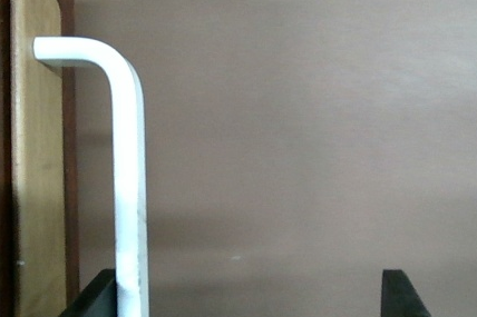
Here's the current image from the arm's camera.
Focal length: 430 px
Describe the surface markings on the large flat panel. It is mostly plain and smooth, with a small pale speck towards the bottom.
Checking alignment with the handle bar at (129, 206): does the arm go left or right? left
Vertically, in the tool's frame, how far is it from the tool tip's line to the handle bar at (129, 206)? up by 1.7 in
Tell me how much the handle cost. Can't tell from the photo.
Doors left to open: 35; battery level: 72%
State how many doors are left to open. 35 doors
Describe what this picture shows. A close-up of a white, bent bar handle in front of a flat brownish panel, with a strip of light wood on the left and dark gripper tips at the bottom edge.
